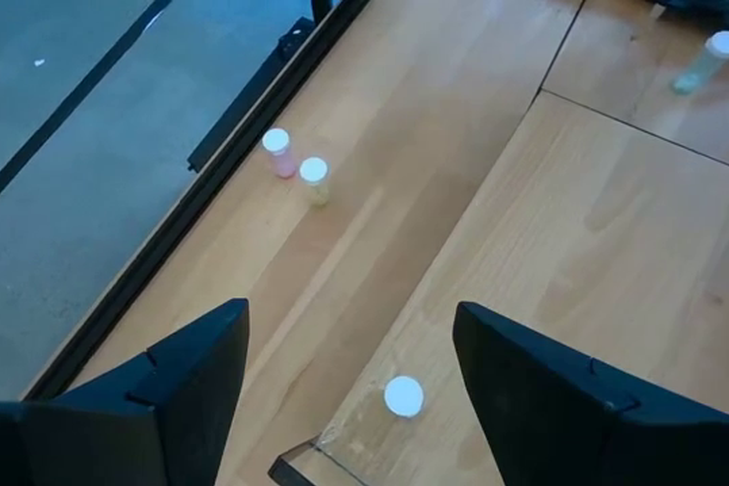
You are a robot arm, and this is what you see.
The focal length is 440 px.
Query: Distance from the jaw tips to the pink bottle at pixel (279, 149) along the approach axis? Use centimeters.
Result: 35 centimeters.
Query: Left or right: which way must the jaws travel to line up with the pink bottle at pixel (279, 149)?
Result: Left.
